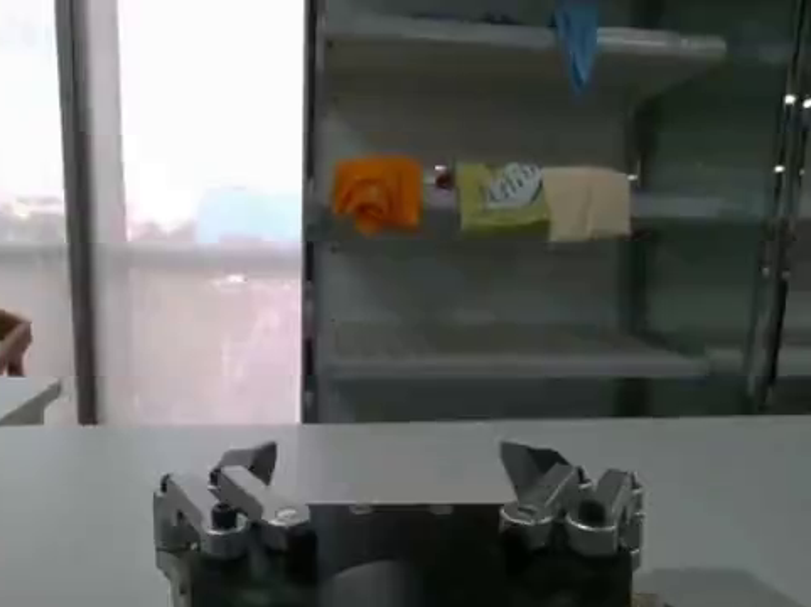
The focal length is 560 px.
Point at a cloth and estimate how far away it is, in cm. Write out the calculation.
Position in the image: (376, 181)
Edges: (332, 195), (420, 195)
Apparent size = 420 - 332 = 88 px
Physical size: about 18.0 cm
Distance from the camera = focal length * physical size / apparent size = 560 * 18.0 / 88 = 114.5 cm
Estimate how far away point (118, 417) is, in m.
1.792
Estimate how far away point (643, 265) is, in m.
1.570
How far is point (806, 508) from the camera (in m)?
0.463
